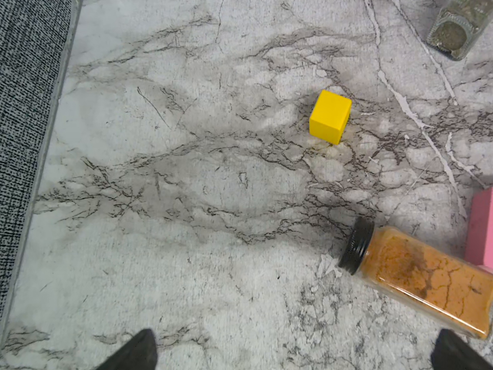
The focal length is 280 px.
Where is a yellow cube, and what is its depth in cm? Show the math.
Pixel: (332, 107)
Edges: (312, 110), (346, 123)
Span in pixels = sqrt((346 - 312)**2 + (123 - 110)**2) = 36 px
Actual span ~ 3.0 cm
Distance from the camera = focal length * actual span / span in pixels = 280 * 3.0 / 36 = 23.3 cm
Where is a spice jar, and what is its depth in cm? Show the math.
Pixel: (427, 278)
Edges: (409, 305), (435, 249)
Span in pixels = sqrt((435 - 409)**2 + (305 - 249)**2) = 62 px
Actual span ~ 4.1 cm
Distance from the camera = focal length * actual span / span in pixels = 280 * 4.1 / 62 = 18.5 cm
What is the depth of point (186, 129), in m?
0.280
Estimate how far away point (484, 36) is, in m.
0.287
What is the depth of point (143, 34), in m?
0.315
